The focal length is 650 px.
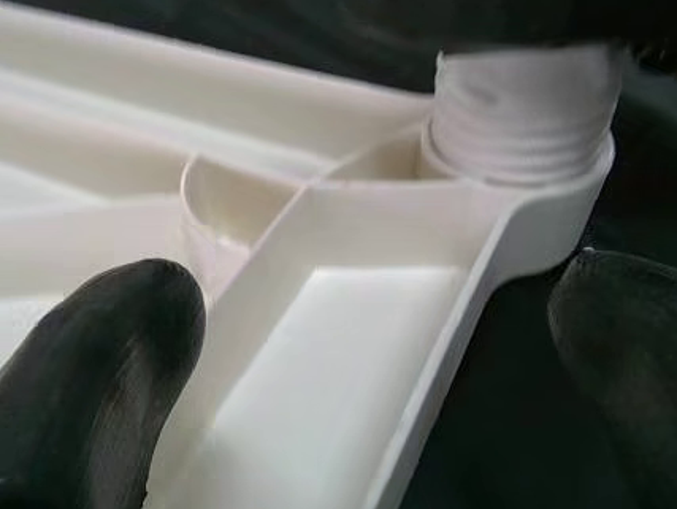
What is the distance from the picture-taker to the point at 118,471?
7.0 centimetres

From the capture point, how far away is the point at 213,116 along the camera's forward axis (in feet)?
0.67

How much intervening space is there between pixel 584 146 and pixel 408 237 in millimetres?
46

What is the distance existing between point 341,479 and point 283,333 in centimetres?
4.2

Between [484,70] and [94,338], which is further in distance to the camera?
[484,70]

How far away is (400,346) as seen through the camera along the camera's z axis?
0.15m

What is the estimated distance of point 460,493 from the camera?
0.14 m

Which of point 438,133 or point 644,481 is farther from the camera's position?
point 438,133

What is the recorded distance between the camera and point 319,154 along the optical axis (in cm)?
19.4

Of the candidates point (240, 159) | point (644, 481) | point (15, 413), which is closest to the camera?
point (15, 413)

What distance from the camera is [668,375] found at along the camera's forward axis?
0.07m

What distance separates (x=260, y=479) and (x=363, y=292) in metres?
0.06

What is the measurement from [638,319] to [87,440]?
0.06 m

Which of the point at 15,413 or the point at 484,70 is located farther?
the point at 484,70

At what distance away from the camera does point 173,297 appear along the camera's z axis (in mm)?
91

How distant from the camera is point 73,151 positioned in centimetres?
21.3

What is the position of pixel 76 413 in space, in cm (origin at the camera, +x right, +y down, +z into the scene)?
(-2.6, 1.6, 6.3)

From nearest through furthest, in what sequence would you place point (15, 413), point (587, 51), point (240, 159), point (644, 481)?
point (15, 413) → point (644, 481) → point (587, 51) → point (240, 159)

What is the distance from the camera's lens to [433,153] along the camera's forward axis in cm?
15.9

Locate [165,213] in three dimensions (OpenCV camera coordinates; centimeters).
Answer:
(-4.8, -1.2, 17.8)

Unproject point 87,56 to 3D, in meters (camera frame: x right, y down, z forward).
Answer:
(-0.084, -0.066, 0.212)

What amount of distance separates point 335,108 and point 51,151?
10.3cm

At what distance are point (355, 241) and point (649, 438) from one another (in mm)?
96
